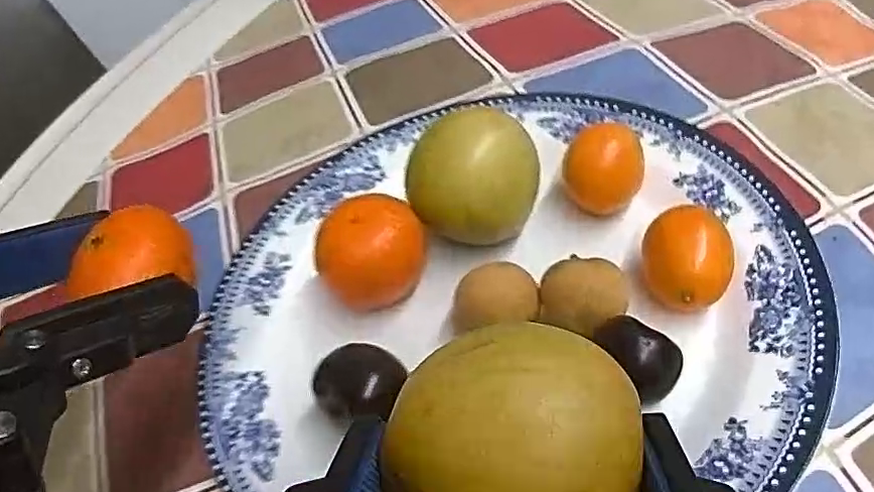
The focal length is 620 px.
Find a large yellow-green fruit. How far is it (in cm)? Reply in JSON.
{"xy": [516, 446], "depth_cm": 9.8}
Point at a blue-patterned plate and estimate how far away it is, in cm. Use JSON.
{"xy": [803, 274], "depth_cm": 19.1}
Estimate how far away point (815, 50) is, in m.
0.301
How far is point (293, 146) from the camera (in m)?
0.298
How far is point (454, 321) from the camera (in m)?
0.200
